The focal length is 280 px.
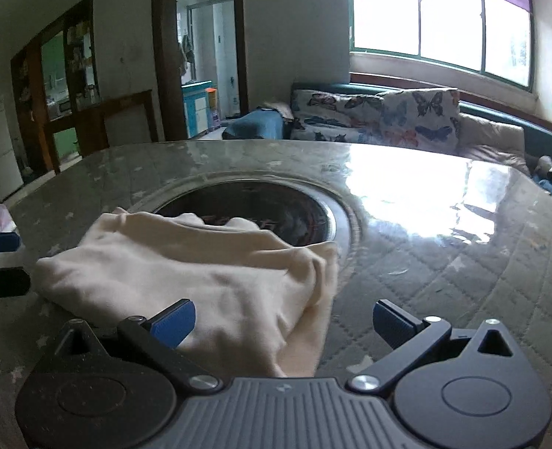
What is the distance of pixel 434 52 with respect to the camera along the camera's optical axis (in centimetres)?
193.2

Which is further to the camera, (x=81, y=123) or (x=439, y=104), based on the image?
(x=81, y=123)

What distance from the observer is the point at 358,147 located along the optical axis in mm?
538

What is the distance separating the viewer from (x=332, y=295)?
0.194 metres

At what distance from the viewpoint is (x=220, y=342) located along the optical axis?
0.137 metres

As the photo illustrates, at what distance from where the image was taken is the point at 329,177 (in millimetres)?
405

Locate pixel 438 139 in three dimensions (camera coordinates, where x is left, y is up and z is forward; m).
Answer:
(-1.035, 0.558, 1.492)

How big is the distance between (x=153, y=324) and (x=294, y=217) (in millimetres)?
238

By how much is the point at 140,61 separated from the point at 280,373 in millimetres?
2750

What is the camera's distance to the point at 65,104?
331.7 centimetres

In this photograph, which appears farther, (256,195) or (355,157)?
(355,157)

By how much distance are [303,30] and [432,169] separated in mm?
1768

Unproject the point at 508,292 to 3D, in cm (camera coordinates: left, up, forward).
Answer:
(-21.9, -6.2, 18.6)

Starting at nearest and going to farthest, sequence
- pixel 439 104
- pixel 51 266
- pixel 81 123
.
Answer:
pixel 51 266, pixel 439 104, pixel 81 123

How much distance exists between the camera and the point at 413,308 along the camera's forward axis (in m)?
0.190

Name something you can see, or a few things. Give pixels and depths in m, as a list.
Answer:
- garment (195, 271): 0.214 m

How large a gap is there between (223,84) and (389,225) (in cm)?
447.0

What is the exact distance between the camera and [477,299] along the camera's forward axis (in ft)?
0.611
